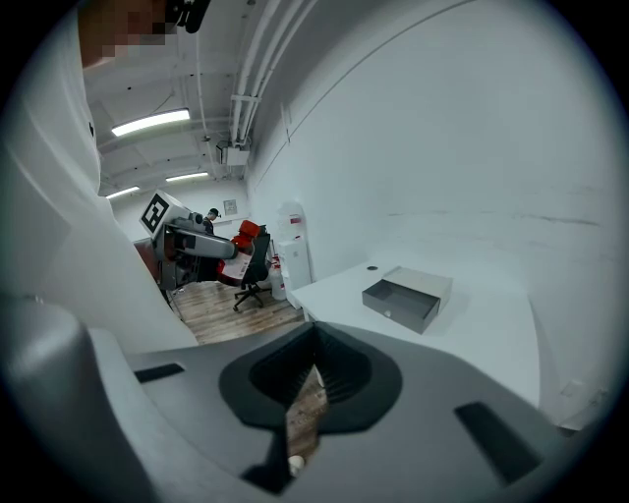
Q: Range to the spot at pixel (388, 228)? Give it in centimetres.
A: approximately 72 cm
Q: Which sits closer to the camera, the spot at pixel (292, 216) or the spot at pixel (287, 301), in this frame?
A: the spot at pixel (292, 216)
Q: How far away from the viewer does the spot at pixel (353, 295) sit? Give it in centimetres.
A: approximately 53 cm
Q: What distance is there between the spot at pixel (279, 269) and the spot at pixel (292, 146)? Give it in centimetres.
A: approximately 135 cm
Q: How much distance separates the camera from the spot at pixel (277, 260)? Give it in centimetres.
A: approximately 195 cm
